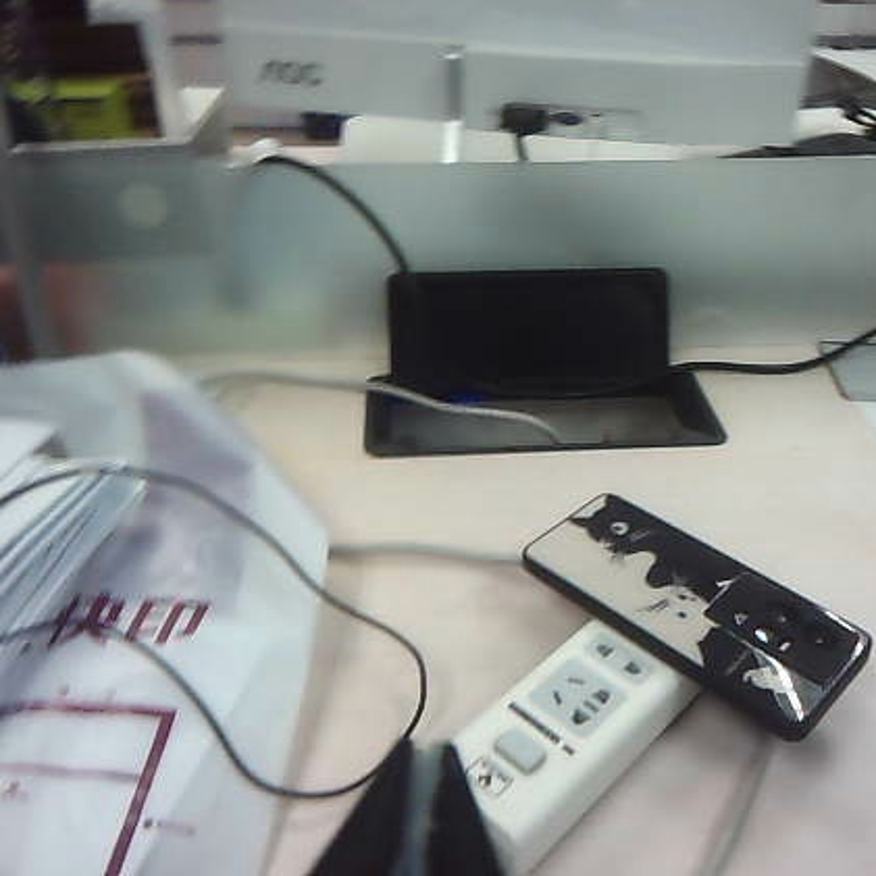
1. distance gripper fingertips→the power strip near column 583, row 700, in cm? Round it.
36
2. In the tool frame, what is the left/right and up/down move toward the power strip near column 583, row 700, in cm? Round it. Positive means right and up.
(4, -26)
